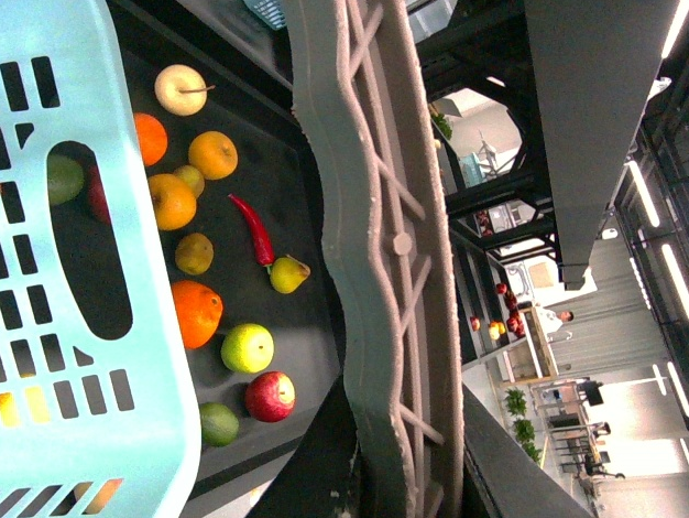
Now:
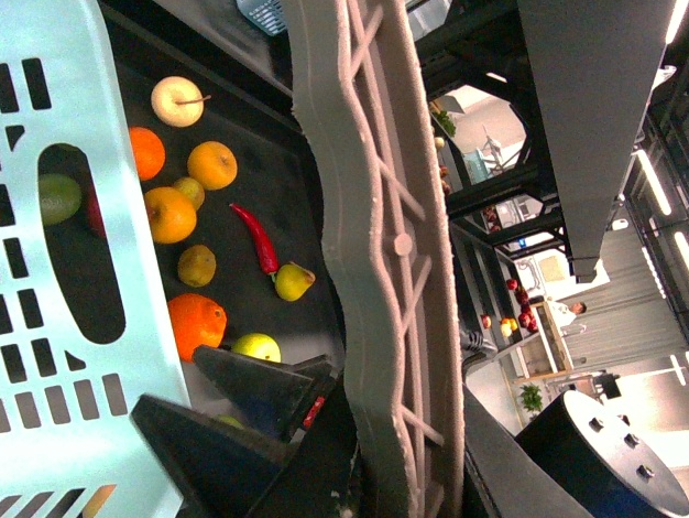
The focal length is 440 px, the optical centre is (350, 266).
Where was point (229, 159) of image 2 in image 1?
[230, 149]
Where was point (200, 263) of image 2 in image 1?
[198, 251]
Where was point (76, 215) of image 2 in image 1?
[79, 197]
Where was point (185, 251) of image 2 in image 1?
[183, 239]
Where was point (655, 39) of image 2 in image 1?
[652, 50]
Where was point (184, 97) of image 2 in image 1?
[188, 86]
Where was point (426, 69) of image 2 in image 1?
[426, 71]
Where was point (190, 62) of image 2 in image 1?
[195, 50]
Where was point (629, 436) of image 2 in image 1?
moved
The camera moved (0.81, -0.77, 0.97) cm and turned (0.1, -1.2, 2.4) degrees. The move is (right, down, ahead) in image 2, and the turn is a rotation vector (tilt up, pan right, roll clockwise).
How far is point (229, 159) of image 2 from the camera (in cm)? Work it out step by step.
In image 1: (230, 149)
Lens distortion: small
Corrected for the turn = (230, 149) rotated by (-0.1, 1.2, -2.4) degrees = (235, 155)
Shift in x = 235 - 229 = 6 px, too small to triangulate
Depth by eye ≈ 75.4 cm
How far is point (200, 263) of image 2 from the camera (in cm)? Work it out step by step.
In image 1: (198, 251)
Lens distortion: small
Corrected for the turn = (198, 251) rotated by (-0.1, 1.2, -2.4) degrees = (208, 258)
Shift in x = 208 - 200 = 8 px, too small to triangulate
Depth by eye ≈ 65.5 cm
